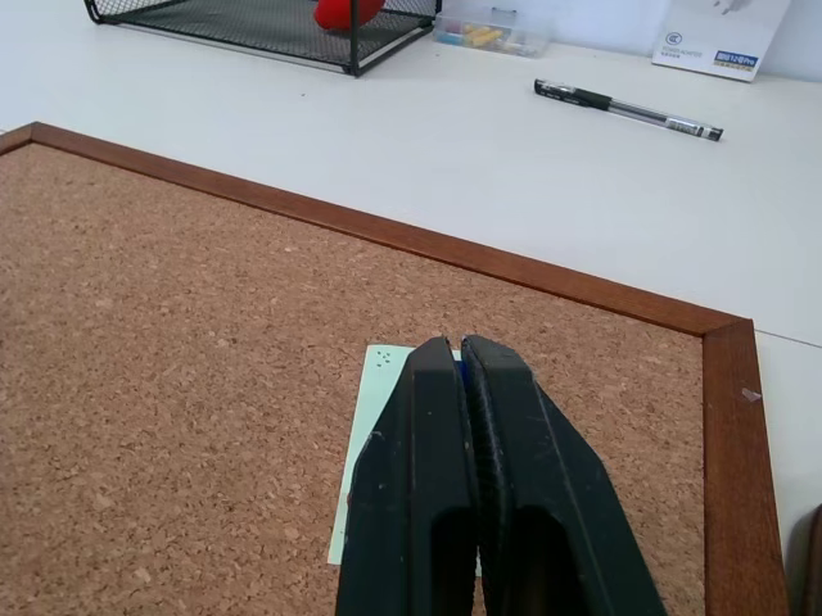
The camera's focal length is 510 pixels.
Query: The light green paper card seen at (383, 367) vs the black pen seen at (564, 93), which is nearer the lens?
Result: The light green paper card.
